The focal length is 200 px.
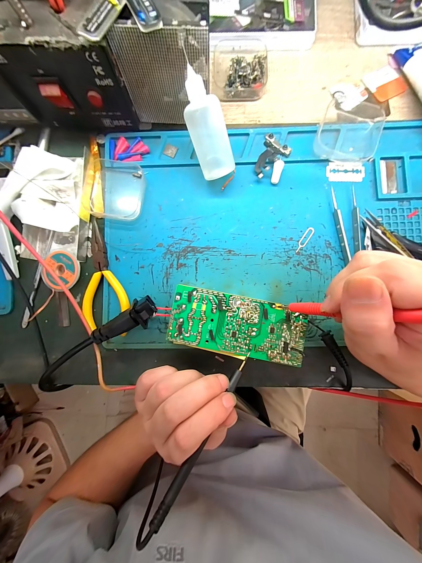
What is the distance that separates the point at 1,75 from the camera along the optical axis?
168 mm

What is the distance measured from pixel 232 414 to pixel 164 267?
155 millimetres

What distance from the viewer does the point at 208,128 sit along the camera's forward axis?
0.19m

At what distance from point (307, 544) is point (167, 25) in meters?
0.45

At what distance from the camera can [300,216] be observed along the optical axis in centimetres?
22.2

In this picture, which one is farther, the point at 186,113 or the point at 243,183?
the point at 243,183

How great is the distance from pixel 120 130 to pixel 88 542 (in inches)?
16.18

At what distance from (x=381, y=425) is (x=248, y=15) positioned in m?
1.39

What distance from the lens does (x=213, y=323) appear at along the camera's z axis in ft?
0.64

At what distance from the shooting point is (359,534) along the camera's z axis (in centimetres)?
17.7

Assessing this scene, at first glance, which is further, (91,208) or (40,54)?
(91,208)

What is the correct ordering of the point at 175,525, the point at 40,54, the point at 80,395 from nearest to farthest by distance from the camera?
the point at 40,54, the point at 175,525, the point at 80,395

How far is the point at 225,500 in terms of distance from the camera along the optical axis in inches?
8.32

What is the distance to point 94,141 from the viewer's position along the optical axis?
0.23 meters

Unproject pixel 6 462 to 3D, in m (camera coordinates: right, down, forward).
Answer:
(-0.880, 0.780, 0.842)

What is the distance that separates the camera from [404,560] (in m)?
0.16

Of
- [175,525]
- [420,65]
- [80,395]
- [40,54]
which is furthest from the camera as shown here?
[80,395]

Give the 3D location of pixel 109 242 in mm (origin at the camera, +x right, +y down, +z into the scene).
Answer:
(-116, -44, 224)

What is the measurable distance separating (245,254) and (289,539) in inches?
10.89

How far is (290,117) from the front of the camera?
235mm

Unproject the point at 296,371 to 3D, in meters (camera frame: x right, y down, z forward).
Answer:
(0.093, 0.098, 0.213)

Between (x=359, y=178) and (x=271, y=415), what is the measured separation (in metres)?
0.45
